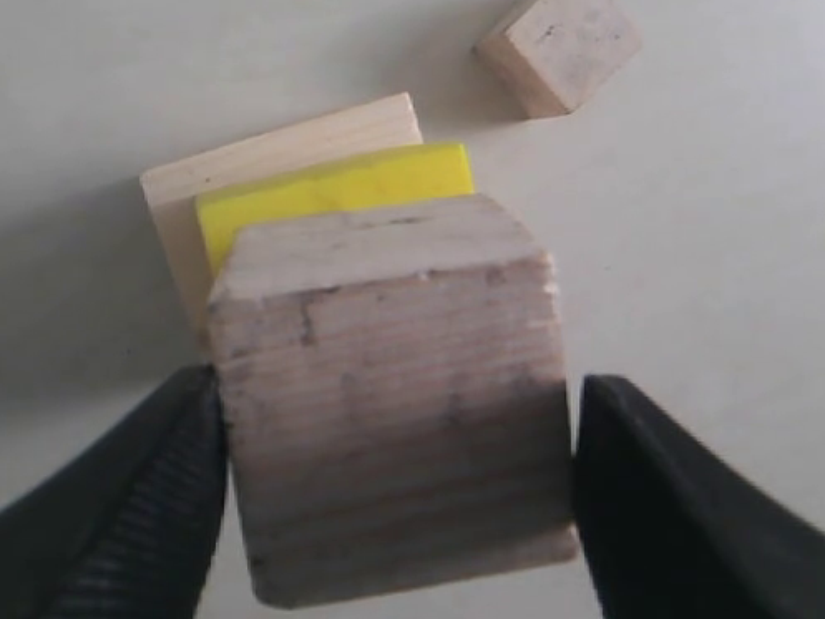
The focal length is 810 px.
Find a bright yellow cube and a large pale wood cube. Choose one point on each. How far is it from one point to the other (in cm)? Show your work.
Bright yellow cube: pixel (392, 176), depth ≈ 17.9 cm
Large pale wood cube: pixel (389, 354), depth ≈ 11.2 cm
Offset in the image plane ≈ 2.7 cm
Depth offset = 17.9 - 11.2 = 6.7 cm
Straight-line distance = sqrt(offset in the image plane^2 + depth offset^2) = sqrt(2.7^2 + 6.7^2) = 7.2 cm
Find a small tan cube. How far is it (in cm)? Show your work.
Pixel: (565, 38)
Edge pixels: (523, 1), (597, 86)
Apparent span = sqrt((597 - 523)^2 + (86 - 1)^2) = 113 px
Actual span ≈ 4.1 cm
Distance = focal length * actual span / apparent span = 810 * 4.1 / 113 = 29.4 cm
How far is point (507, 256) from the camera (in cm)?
11.2
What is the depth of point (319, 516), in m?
0.115
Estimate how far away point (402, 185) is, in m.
0.180
